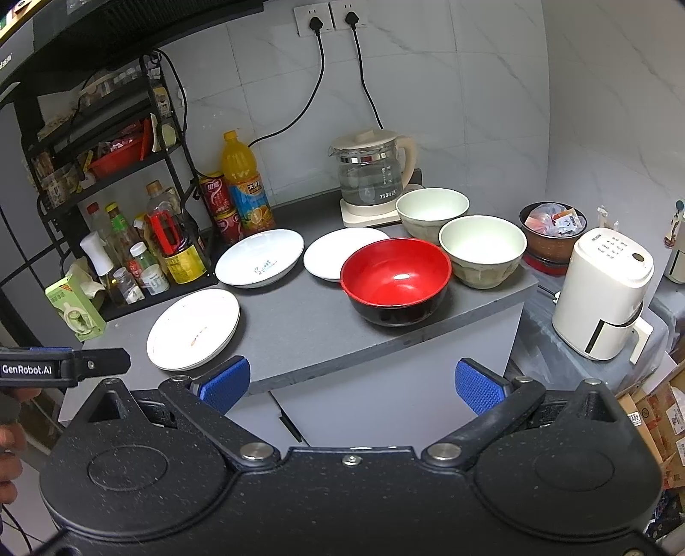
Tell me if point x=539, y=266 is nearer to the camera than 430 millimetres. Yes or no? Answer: No
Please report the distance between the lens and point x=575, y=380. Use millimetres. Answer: 573 millimetres
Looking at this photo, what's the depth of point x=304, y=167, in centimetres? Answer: 75.6 centimetres
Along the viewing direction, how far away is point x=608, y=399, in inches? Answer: 2.6 inches
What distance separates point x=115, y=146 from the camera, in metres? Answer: 0.453 metres
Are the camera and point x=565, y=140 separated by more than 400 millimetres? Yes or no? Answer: Yes
